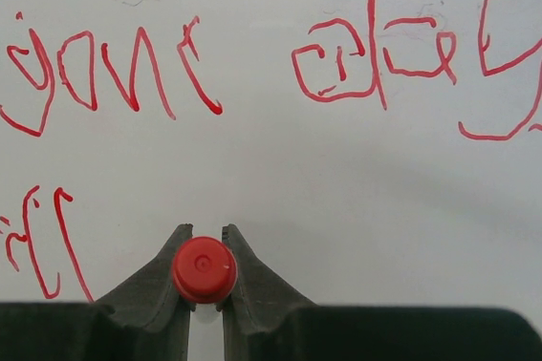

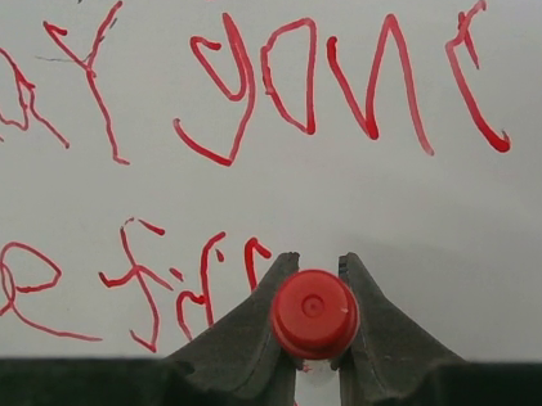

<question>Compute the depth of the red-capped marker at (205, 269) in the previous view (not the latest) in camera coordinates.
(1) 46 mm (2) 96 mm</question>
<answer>2</answer>
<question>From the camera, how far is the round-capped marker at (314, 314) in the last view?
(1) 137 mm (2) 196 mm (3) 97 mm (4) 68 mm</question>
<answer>3</answer>
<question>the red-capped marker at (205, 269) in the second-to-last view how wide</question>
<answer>15 mm</answer>
